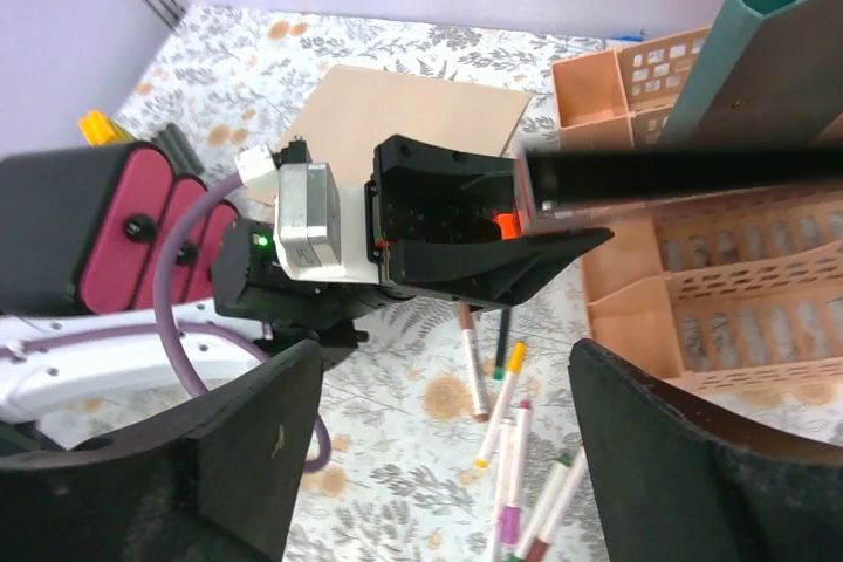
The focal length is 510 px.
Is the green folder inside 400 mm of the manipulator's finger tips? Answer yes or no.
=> yes
